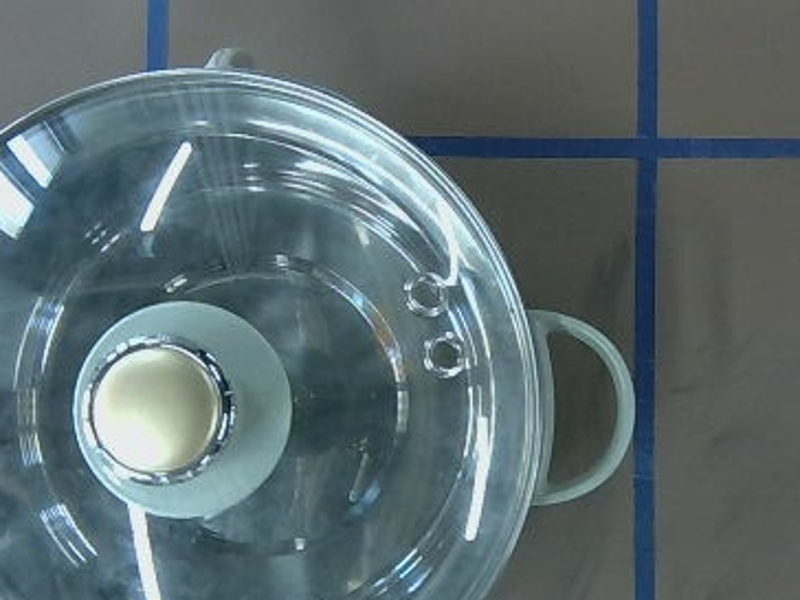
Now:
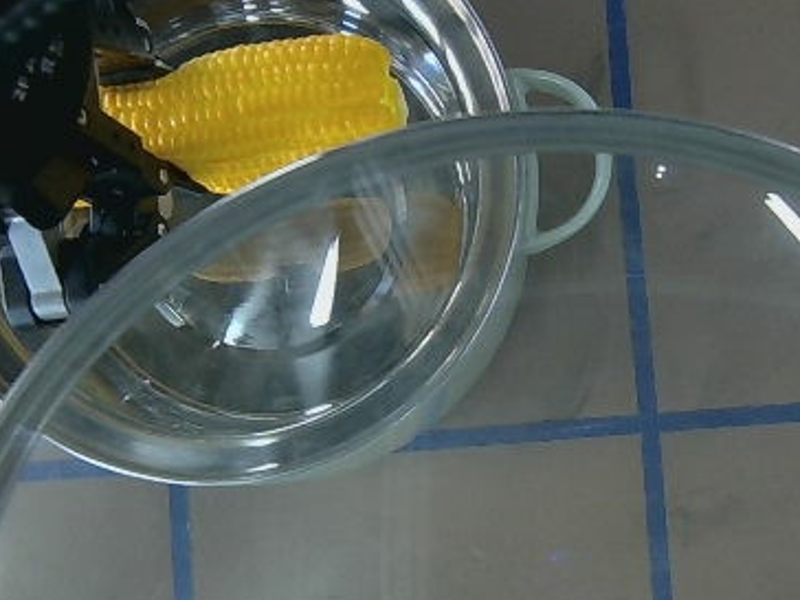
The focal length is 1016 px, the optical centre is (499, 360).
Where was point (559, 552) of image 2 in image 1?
out of view
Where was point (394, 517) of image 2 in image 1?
out of view
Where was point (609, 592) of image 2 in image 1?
out of view
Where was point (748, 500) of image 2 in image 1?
out of view
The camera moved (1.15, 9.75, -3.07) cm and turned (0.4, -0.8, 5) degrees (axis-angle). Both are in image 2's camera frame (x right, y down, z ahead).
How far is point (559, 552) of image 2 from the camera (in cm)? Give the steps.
In image 1: out of view, so can't triangulate
Estimated depth: about 50.6 cm
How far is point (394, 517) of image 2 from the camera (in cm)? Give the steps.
In image 1: out of view, so can't triangulate
Estimated depth: about 50.6 cm
